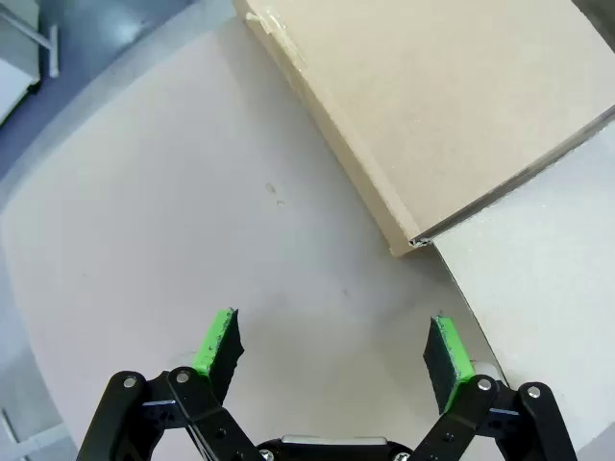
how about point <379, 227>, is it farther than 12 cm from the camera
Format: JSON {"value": true}
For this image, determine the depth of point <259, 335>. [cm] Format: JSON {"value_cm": 24.5}
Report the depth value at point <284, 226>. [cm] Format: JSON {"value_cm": 24.9}
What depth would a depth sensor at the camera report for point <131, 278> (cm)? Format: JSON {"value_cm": 26.4}
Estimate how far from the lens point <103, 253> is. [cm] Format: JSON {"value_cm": 27.0}
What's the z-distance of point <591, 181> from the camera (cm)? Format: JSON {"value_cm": 21.7}
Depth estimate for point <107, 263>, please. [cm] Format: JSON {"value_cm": 26.8}
